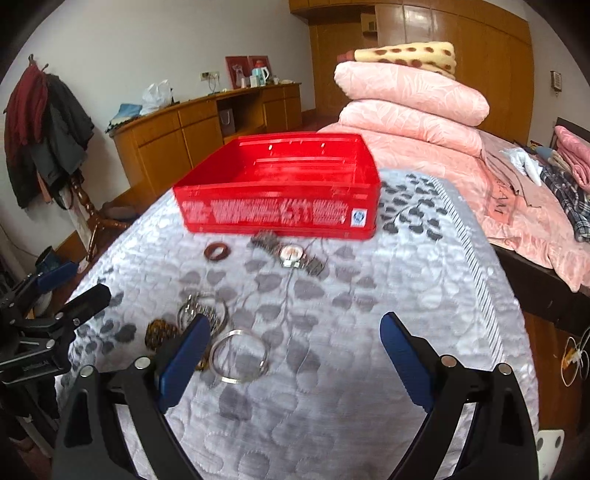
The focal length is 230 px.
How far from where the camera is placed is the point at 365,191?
0.21 metres

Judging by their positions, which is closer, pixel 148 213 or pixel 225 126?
pixel 148 213

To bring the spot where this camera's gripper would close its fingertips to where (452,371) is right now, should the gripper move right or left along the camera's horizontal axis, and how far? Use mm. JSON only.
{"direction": "right", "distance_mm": 54}

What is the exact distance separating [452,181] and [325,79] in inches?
150.70

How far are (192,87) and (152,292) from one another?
234.6cm

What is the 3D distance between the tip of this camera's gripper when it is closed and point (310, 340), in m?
0.05

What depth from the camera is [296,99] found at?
2422mm

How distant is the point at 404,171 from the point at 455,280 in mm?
279

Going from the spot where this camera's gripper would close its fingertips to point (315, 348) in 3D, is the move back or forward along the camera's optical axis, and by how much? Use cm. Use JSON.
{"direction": "forward", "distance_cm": 3.4}

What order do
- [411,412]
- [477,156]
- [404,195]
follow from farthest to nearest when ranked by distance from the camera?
[477,156] > [404,195] > [411,412]

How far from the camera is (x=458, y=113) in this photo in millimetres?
575

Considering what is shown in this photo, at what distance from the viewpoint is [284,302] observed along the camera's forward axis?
0.20 metres

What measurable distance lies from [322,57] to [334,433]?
4505 mm

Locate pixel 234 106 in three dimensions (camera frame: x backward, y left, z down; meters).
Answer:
(-1.928, 0.619, -1.490)

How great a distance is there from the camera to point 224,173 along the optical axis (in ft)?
1.23

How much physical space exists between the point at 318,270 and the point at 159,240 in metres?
0.23

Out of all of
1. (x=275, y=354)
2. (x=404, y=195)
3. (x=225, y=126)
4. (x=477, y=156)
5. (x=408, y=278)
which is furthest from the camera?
(x=225, y=126)

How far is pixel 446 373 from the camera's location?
0.06m

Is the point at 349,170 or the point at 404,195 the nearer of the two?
the point at 404,195

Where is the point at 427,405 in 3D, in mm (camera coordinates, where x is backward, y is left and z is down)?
(-55, -46, 53)

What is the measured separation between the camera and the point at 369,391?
13.2 cm

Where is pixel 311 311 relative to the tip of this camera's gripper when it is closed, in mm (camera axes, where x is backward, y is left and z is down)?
(-60, -13, 15)

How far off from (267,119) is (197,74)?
0.94 metres

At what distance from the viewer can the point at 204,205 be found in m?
0.25

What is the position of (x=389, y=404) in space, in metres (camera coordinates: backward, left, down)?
(-0.122, -0.066, 0.107)

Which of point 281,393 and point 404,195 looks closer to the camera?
point 281,393

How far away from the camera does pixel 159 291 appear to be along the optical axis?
0.21 metres
